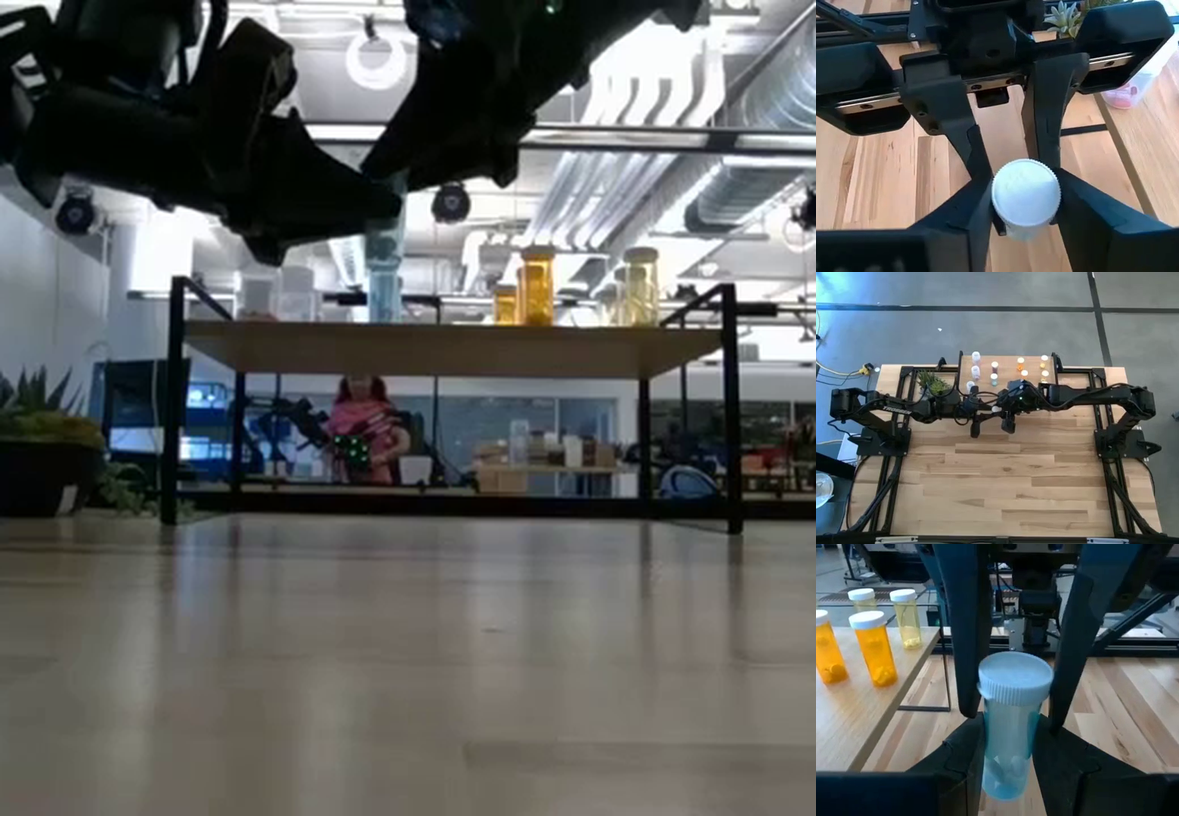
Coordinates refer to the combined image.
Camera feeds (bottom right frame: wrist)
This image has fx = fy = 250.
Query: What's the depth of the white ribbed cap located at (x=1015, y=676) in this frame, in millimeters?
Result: 85 mm
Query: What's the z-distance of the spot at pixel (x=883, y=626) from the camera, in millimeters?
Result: 194 mm
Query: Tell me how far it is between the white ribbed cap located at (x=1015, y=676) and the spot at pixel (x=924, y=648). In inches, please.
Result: 8.6 in
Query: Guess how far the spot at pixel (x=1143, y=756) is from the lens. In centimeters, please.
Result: 33.2 cm
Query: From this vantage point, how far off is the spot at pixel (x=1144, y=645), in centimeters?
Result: 58.5 cm
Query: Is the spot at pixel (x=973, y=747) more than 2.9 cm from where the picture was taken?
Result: yes
